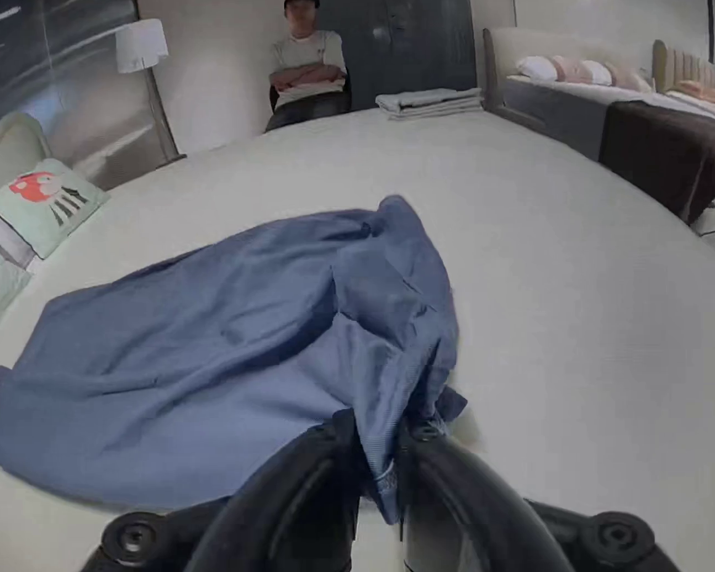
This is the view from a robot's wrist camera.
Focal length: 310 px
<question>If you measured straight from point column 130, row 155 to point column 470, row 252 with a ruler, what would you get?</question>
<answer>250 centimeters</answer>
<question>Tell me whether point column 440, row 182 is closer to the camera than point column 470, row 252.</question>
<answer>no</answer>
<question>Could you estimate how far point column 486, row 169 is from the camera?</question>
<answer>45 centimeters</answer>
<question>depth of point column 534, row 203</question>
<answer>35 centimeters</answer>
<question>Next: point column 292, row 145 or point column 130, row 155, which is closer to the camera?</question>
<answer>point column 292, row 145</answer>
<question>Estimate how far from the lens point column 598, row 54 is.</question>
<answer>177 centimeters</answer>
